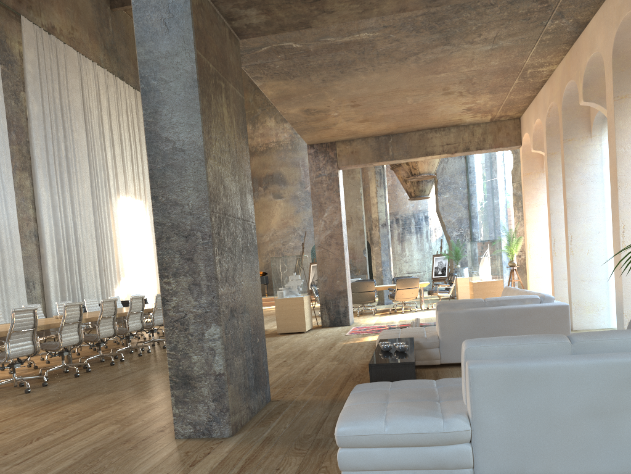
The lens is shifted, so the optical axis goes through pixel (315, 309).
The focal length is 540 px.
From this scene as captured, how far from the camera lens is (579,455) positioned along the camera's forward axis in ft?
8.58

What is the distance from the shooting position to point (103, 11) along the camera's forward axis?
18928mm

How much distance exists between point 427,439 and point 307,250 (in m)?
23.0

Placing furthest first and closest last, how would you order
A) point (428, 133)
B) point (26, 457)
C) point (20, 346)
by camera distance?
point (428, 133), point (20, 346), point (26, 457)

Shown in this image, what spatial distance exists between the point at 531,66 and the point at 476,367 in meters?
6.75

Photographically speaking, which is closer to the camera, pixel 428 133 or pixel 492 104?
pixel 492 104

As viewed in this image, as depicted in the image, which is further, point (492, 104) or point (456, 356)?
point (492, 104)

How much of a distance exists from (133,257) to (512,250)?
13.4 metres

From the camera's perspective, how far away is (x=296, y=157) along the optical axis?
82.5 feet

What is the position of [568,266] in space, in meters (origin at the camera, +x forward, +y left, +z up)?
(8.03, -3.75, 0.65)

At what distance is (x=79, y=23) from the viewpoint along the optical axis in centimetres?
1741

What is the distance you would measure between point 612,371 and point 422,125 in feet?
29.2

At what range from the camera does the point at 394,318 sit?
40.8 feet

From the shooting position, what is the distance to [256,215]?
25.6 meters

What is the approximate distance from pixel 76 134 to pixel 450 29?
13711 mm

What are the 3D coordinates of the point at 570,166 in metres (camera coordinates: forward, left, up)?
(7.87, -3.71, 2.09)

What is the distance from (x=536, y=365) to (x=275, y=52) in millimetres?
5448

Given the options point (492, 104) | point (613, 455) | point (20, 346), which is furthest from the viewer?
point (492, 104)

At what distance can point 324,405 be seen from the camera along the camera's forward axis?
15.3 feet

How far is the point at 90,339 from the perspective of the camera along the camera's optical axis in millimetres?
8238

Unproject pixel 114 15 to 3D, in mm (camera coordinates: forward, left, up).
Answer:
(19662, 7283, 10680)

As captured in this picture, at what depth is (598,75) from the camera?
678cm

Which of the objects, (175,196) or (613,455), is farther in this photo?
(175,196)
